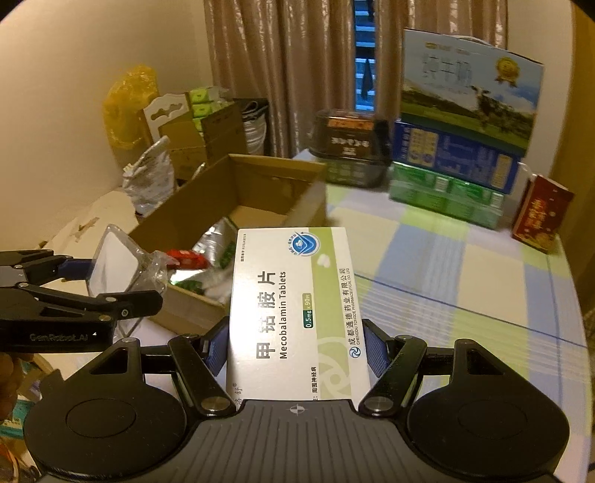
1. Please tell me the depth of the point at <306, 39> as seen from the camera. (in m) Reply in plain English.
The point at <306, 39> lies at roughly 1.227 meters from the camera.
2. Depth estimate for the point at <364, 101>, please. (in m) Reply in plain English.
The distance from the camera to the point at <364, 101> is 1.427 meters.
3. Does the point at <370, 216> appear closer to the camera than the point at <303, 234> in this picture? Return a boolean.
False
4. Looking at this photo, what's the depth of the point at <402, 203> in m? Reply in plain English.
From the look of it, the point at <402, 203> is 0.604 meters from the camera.
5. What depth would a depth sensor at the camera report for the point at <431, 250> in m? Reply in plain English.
The point at <431, 250> lies at roughly 0.485 meters from the camera.
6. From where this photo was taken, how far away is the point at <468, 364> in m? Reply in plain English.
The distance from the camera to the point at <468, 364> comes out to 0.073 meters.
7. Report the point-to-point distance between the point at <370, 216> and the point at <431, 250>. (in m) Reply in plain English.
The distance from the point at <370, 216> to the point at <431, 250> is 0.149 meters.
